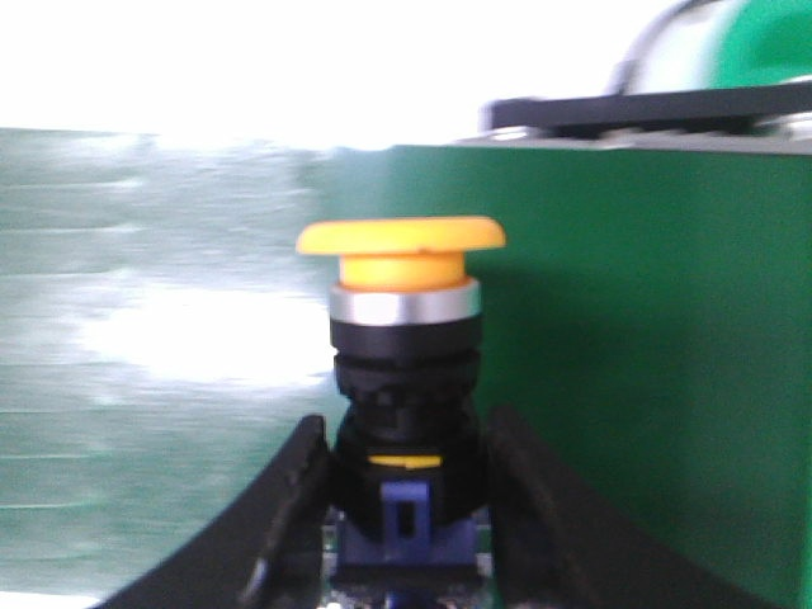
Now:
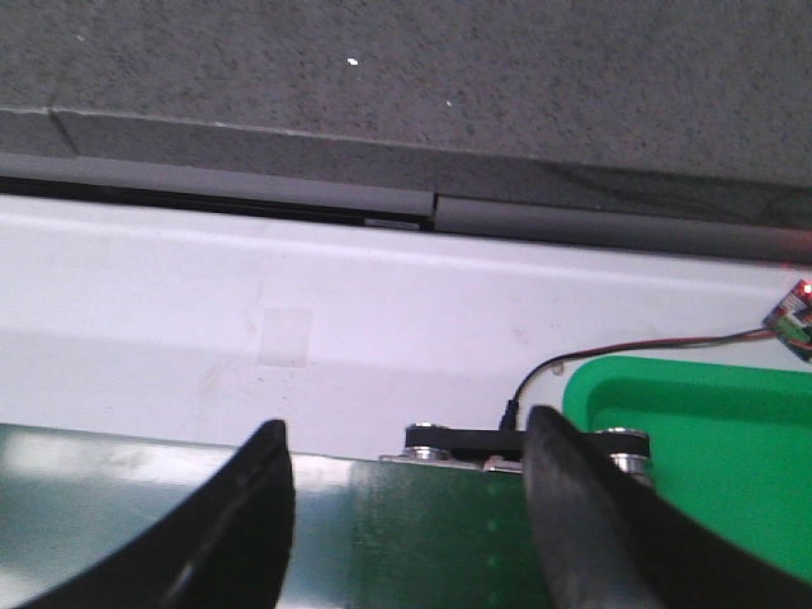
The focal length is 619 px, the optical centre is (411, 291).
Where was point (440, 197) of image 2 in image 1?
out of view
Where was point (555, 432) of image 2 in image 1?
on the gripper
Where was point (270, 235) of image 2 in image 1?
out of view
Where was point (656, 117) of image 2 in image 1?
out of view
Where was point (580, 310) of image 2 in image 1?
out of view
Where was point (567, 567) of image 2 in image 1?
on the gripper
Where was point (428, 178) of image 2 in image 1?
out of view
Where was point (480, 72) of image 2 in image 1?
out of view
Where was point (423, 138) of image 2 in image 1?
out of view
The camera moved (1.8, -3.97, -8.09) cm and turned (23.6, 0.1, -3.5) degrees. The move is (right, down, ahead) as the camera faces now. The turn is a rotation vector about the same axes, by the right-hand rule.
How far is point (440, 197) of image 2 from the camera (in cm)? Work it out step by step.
In image 1: out of view, so can't triangulate
Depth ≈ 38.7 cm
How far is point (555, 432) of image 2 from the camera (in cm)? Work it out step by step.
In image 1: it moves with the camera, so can't triangulate
Depth ≈ 10.1 cm
